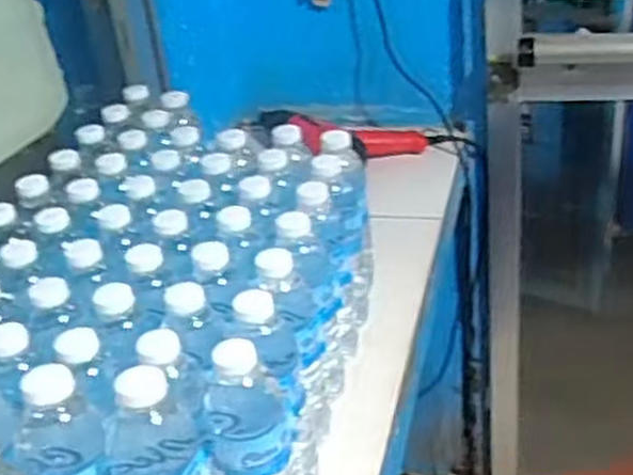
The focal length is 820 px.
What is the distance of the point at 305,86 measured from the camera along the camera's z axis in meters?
1.36

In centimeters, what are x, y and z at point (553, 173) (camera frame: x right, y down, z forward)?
(62.9, -17.0, 216.0)

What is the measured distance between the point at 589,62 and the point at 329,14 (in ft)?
1.33

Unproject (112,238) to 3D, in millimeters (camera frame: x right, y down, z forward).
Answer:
(-200, 1, 817)

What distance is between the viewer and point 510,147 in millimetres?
2108

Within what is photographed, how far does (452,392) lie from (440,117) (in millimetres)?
603

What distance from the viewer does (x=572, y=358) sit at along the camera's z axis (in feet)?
7.14

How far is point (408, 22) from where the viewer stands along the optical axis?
1.28 meters

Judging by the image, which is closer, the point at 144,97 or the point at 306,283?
the point at 306,283

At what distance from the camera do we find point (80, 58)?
114.6 cm

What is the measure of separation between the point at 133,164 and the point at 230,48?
42.9 centimetres

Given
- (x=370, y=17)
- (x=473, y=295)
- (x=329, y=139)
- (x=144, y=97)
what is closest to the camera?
(x=329, y=139)

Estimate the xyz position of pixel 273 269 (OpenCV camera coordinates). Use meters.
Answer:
(-0.036, 0.027, 0.694)

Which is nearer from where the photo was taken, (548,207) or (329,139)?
(329,139)

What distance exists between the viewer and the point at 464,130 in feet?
4.51

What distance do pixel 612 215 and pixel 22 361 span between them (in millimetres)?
1893

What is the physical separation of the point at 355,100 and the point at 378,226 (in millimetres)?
336

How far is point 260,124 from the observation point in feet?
4.63

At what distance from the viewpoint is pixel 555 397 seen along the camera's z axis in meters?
2.14

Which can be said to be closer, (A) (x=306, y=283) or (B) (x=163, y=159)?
(A) (x=306, y=283)

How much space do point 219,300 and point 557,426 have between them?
158.5 cm

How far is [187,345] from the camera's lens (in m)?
0.67

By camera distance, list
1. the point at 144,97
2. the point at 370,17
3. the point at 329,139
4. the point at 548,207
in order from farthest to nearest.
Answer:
the point at 548,207 → the point at 370,17 → the point at 144,97 → the point at 329,139
